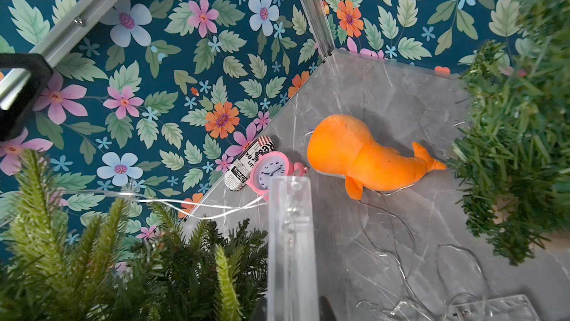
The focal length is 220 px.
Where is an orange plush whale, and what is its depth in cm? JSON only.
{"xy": [345, 153], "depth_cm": 37.4}
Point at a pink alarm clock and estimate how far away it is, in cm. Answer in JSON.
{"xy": [273, 165], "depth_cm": 51.6}
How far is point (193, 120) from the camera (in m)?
0.580
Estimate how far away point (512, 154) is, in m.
0.177
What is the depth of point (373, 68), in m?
0.550
